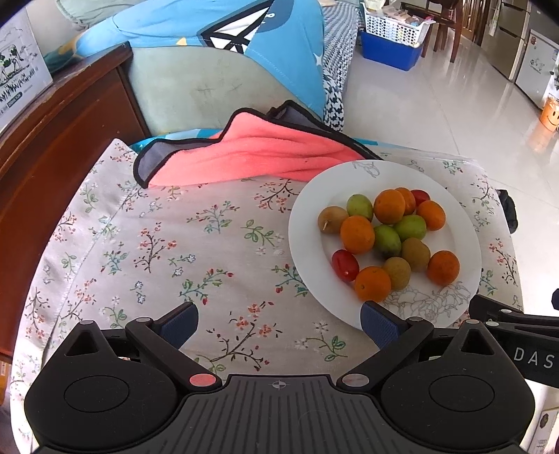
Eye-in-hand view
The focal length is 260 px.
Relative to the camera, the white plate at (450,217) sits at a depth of 0.247 m.
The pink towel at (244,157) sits 0.298 m from the camera.
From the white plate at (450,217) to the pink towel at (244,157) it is 0.250 m.
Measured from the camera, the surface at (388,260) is 0.209 m away.
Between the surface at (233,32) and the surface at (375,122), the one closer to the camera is the surface at (233,32).
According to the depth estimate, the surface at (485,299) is 0.125 m from the camera.
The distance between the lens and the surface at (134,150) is 0.360 m.
